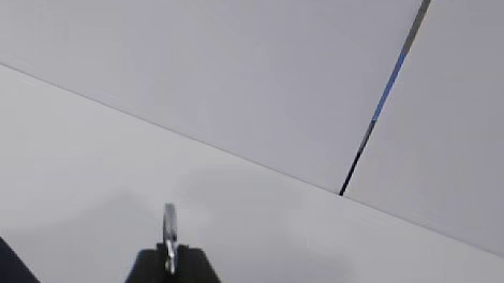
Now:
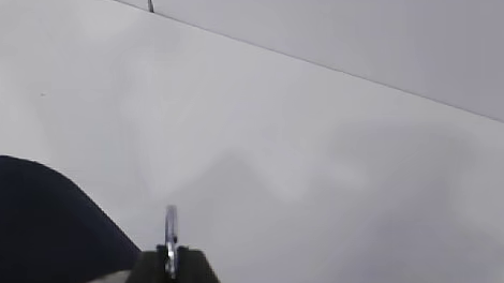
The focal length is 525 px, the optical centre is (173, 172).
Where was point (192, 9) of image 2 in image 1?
[24, 61]
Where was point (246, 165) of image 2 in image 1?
[70, 219]
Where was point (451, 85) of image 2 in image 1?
[252, 149]
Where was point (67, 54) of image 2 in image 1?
out of view
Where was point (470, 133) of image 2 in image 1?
[266, 192]
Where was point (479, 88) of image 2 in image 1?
[273, 153]
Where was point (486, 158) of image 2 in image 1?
[278, 213]
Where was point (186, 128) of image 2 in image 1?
[11, 180]
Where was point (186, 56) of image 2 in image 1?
[16, 107]
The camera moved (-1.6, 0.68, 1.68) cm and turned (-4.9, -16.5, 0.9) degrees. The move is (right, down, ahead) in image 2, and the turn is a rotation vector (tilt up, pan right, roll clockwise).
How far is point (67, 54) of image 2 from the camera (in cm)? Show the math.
Match in image 1: out of view, so can't triangulate
Depth by eye ~ 58.5 cm
